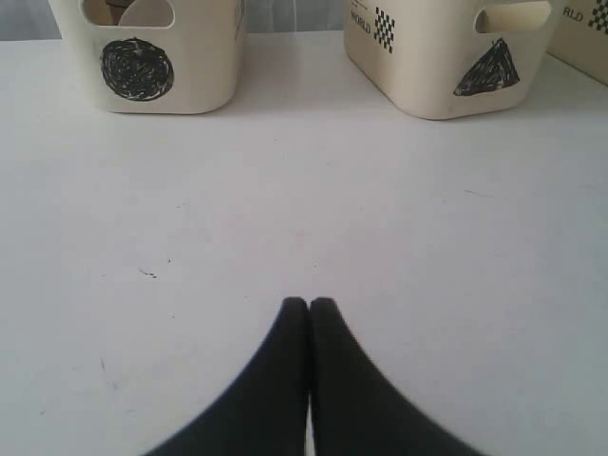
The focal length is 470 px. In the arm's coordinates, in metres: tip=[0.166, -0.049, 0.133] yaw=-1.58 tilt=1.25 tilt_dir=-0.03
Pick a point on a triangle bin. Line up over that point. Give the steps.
Triangle bin: pixel (418, 77)
Where the gripper would land: below the image
Offset right in the image ≈ 0.116 m
Offset up in the image ≈ 0.360 m
Image right, in the arm's axes = (cos(yaw), sin(yaw)) = (cos(-1.58), sin(-1.58)) = (-0.009, -1.000)
Image up, in the arm's axes = (-sin(yaw), cos(yaw)) = (1.000, -0.009)
Move = offset right × image right + offset up × image up = 0.116 × (-0.009, -1.000) + 0.360 × (1.000, -0.009) = (0.359, -0.119) m
New position = tip + move = (0.166, -0.049) + (0.359, -0.119) = (0.525, -0.168) m
Length of the move = √(0.359² + (-0.119)²) = 0.378 m
Lined up to begin with (within 0.02 m)? 0.378 ≥ 0.02, so no
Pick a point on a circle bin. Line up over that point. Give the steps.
Circle bin: pixel (204, 57)
Where the gripper would land: below the image
Offset right in the image ≈ -0.089 m
Offset up in the image ≈ 0.358 m
Image right, in the arm's axes = (cos(yaw), sin(yaw)) = (cos(-1.58), sin(-1.58)) = (-0.009, -1.000)
Image up, in the arm's axes = (-sin(yaw), cos(yaw)) = (1.000, -0.009)
Move = offset right × image right + offset up × image up = -0.089 × (-0.009, -1.000) + 0.358 × (1.000, -0.009) = (0.359, 0.086) m
New position = tip + move = (0.166, -0.049) + (0.359, 0.086) = (0.525, 0.037) m
Length of the move = √(0.359² + 0.086²) = 0.369 m
Lined up to begin with (within 0.02 m)? 0.369 ≥ 0.02, so no
